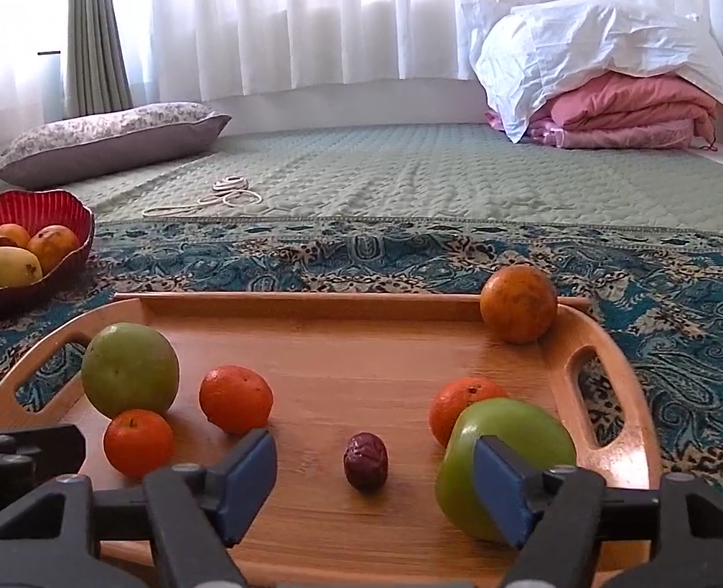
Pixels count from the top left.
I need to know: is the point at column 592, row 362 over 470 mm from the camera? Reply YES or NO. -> NO
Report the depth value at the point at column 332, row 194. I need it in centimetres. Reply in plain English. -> The estimated depth of the point at column 332, row 194 from the camera is 83.0 cm.
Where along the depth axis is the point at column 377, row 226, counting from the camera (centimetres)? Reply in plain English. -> The z-distance from the camera to the point at column 377, row 226 is 64.9 cm.
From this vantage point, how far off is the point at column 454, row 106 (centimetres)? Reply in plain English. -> The estimated depth of the point at column 454, row 106 from the camera is 163.3 cm.
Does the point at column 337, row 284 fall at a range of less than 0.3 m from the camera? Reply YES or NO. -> NO
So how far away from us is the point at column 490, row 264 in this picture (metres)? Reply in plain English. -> Looking through the camera, the point at column 490, row 264 is about 0.514 m away.
